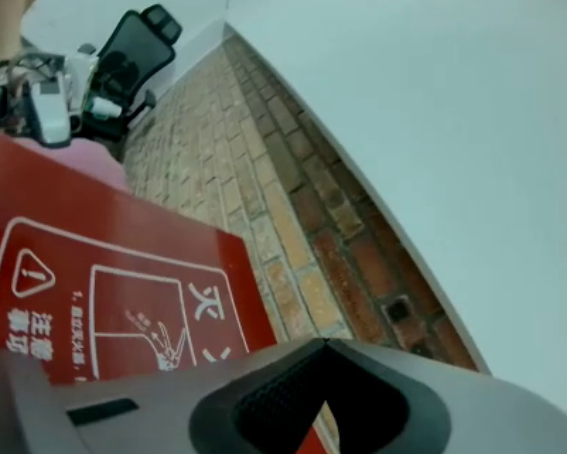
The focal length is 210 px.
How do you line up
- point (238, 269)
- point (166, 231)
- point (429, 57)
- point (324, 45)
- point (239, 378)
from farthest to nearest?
point (324, 45) > point (429, 57) > point (238, 269) > point (166, 231) > point (239, 378)

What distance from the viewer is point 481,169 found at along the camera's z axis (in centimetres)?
17.3

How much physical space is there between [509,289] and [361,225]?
267mm

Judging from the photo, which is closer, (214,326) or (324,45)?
(214,326)

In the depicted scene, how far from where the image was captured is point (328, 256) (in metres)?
0.391

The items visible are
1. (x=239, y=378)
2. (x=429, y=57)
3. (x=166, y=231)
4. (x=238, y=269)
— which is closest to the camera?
(x=239, y=378)

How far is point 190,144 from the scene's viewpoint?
2.953 feet

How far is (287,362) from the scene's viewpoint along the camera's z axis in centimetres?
8.3

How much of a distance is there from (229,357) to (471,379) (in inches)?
4.77

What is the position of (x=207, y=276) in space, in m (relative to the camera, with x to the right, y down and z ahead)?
(-0.053, 0.033, 0.144)

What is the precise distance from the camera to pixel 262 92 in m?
0.767

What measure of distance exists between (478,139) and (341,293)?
1.033ft

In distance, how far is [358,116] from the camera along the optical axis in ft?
0.953

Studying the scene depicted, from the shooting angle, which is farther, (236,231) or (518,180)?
(236,231)

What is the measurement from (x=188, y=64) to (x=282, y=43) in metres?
1.693

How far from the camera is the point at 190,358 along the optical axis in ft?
0.323

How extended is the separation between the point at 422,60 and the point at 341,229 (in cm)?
35.0

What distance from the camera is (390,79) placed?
28.6 centimetres

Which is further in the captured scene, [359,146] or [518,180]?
[359,146]

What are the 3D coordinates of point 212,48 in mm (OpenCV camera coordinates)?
(-703, -1594, 1634)

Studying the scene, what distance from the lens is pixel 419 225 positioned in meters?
0.195

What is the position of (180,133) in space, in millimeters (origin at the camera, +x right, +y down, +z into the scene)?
(-537, -471, 1032)

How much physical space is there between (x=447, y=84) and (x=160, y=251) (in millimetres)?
404
